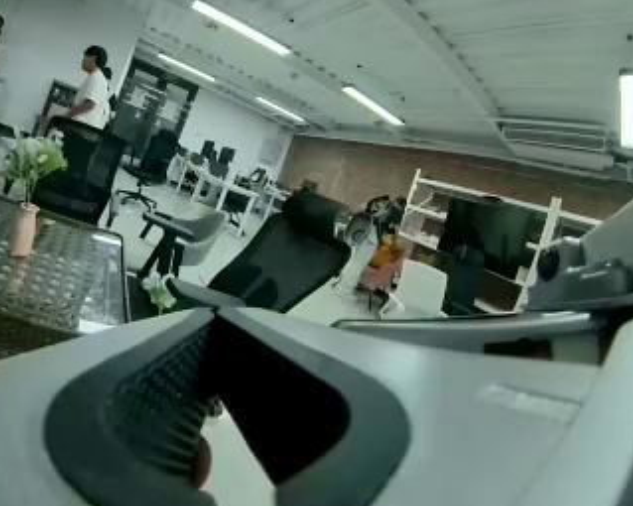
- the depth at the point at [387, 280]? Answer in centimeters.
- It's 460.3 cm away.
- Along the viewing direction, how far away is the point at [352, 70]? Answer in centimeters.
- The depth is 375.5 cm.
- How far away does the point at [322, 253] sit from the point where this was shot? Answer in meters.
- I'd estimate 1.145 m.
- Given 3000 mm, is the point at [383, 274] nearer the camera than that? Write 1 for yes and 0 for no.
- 0
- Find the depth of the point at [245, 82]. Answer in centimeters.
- Approximately 436.8 cm.
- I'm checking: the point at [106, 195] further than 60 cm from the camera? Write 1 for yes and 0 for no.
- 1
